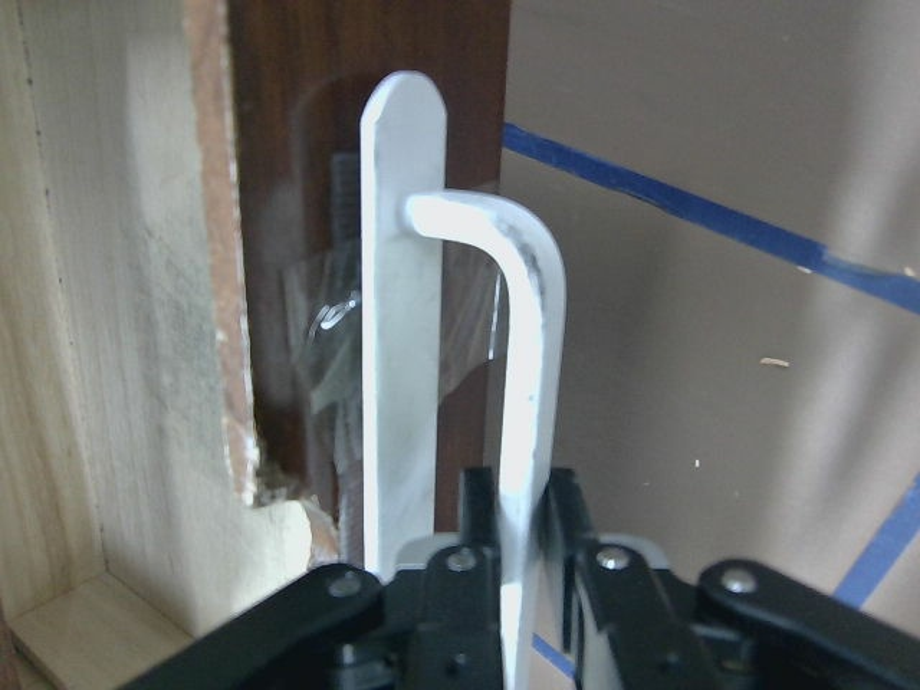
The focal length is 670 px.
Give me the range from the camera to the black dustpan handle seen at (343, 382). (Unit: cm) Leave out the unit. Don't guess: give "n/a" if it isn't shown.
n/a
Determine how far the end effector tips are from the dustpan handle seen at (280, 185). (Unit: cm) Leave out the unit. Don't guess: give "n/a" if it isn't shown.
n/a
